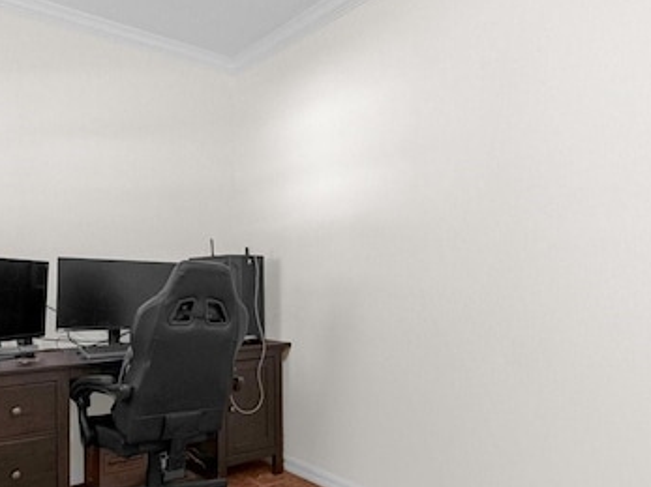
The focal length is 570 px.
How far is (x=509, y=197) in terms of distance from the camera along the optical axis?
2378mm

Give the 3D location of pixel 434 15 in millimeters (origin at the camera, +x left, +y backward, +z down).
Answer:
(-532, -2791, -1087)

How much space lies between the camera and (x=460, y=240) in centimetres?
257

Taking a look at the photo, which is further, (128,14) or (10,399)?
(128,14)

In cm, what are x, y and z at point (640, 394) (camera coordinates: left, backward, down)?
(-111, -188, 53)

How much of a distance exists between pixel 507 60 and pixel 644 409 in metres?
1.50

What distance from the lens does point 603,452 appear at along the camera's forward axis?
1968mm

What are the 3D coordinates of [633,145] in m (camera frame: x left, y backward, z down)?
(-1.09, -1.97, -0.35)

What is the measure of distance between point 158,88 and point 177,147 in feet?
1.29

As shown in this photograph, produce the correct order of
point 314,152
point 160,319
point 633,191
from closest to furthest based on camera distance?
point 633,191, point 160,319, point 314,152

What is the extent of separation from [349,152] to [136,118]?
1.55 m

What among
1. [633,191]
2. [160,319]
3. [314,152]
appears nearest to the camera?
[633,191]

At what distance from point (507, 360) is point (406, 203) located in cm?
96

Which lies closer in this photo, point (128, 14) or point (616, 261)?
point (616, 261)

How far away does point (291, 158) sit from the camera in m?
3.71

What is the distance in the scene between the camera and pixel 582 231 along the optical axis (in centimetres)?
210

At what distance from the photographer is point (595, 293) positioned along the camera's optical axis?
2.04m

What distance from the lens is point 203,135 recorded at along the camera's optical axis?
419 centimetres

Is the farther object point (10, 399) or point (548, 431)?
point (10, 399)

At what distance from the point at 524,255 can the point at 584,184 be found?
367mm

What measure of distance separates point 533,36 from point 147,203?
8.64ft

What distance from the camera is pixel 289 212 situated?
371cm

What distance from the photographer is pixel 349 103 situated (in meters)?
3.28
